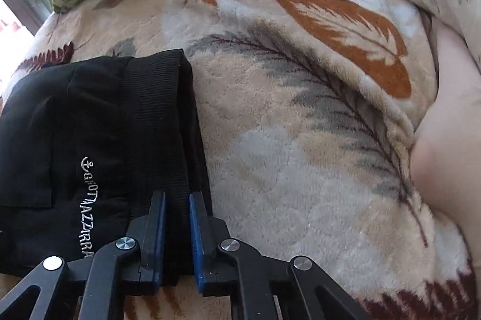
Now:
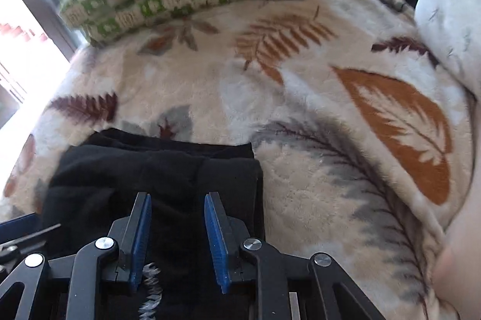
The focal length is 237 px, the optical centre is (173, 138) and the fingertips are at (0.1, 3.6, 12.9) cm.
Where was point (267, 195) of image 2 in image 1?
[200, 91]
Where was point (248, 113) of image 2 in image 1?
[185, 33]
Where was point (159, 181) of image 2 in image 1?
[89, 80]
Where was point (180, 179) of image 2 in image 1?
[108, 77]
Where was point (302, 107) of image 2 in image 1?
[234, 19]
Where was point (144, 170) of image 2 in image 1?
[76, 73]
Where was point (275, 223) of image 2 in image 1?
[209, 115]
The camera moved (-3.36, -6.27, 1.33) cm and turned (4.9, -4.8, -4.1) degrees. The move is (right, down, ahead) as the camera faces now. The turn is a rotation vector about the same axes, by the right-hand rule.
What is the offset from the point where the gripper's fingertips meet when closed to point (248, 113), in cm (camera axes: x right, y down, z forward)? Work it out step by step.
Match in image 1: (185, 33)
Lens distortion: too large to triangulate
Estimated depth ≈ 21.9 cm
Right of the camera ≈ 7.2 cm
Down from the camera ≈ -2.4 cm
Offset = (right, down, depth) - fingertips = (7.2, -2.4, 21.9) - (0.1, 3.6, 12.9) = (7.1, -6.0, 9.0) cm
Between the fingers? no
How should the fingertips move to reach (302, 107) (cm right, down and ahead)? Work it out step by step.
Match in image 1: (234, 19)
Lens distortion: too large to triangulate
Estimated depth ≈ 18.8 cm
Right of the camera ≈ 11.6 cm
Down from the camera ≈ -2.8 cm
Offset = (right, down, depth) - fingertips = (11.6, -2.8, 18.8) - (0.1, 3.6, 12.9) = (11.5, -6.4, 5.9) cm
Between the fingers? no
